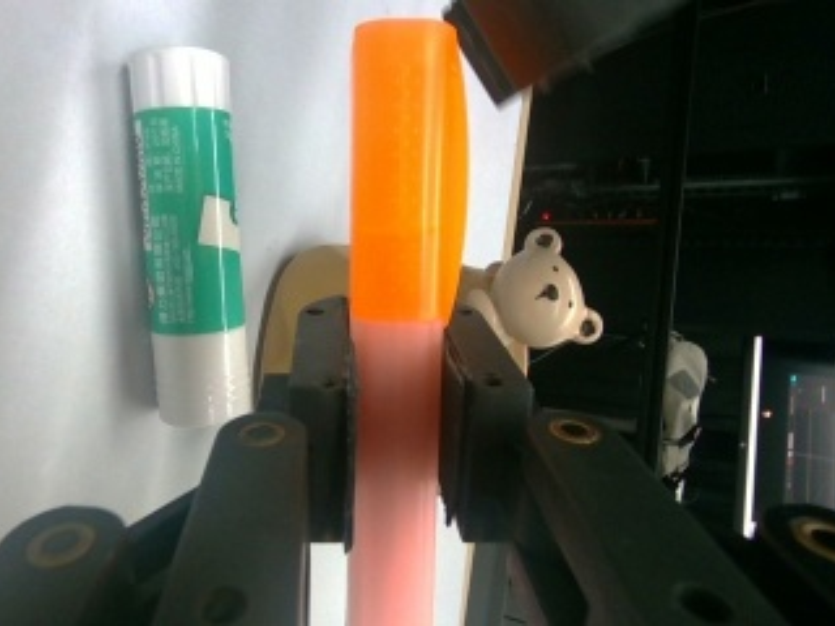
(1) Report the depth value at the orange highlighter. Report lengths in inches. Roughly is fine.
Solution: 3
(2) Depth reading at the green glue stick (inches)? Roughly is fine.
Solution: 5
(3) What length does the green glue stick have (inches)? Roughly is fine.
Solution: 4
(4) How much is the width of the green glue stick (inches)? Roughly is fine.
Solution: 1
